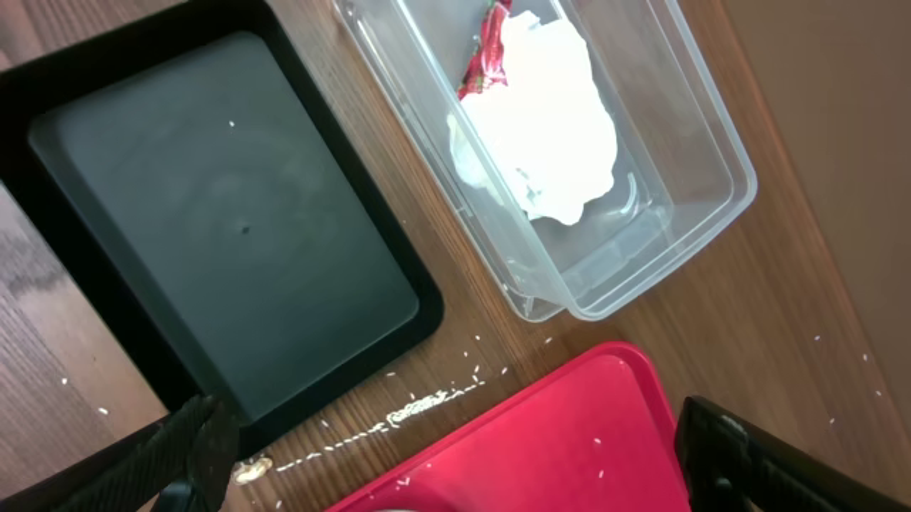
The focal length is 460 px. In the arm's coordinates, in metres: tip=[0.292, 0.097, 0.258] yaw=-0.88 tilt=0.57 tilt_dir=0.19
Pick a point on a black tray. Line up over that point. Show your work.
Black tray: at (185, 177)
Going straight down, the gripper lands at: (348, 313)
Offset right in the picture ≈ -0.114 m
Offset up in the picture ≈ 0.097 m
Picture right, in the arm's axes = (cos(yaw), sin(yaw)) = (cos(-0.88), sin(-0.88)) = (0.637, -0.771)
Picture up, in the arm's axes = (-sin(yaw), cos(yaw)) = (0.771, 0.637)
Move = offset right × picture right + offset up × picture up = -0.114 × (0.637, -0.771) + 0.097 × (0.771, 0.637) = (0.002, 0.150) m
New position = tip + move = (0.292, 0.097) + (0.002, 0.150) = (0.294, 0.247) m
Distance to move = √(0.002² + 0.150²) = 0.150 m
Lined up already (within 0.02 m)? 0.150 ≥ 0.02, so no
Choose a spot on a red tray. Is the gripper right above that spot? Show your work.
Red tray: at (567, 450)
Going straight down, the gripper lands at: (348, 313)
Offset right in the picture ≈ 0.190 m
Offset up in the picture ≈ -0.123 m
Picture right, in the arm's axes = (cos(yaw), sin(yaw)) = (cos(-0.88), sin(-0.88)) = (0.637, -0.771)
Picture up, in the arm's axes = (-sin(yaw), cos(yaw)) = (0.771, 0.637)
Move = offset right × picture right + offset up × picture up = 0.190 × (0.637, -0.771) + (-0.123) × (0.771, 0.637) = (0.026, -0.225) m
New position = tip + move = (0.292, 0.097) + (0.026, -0.225) = (0.318, -0.128) m
Distance to move = √(0.026² + (-0.225)²) = 0.226 m
Lined up (within 0.02 m)? 0.226 ≥ 0.02, so no
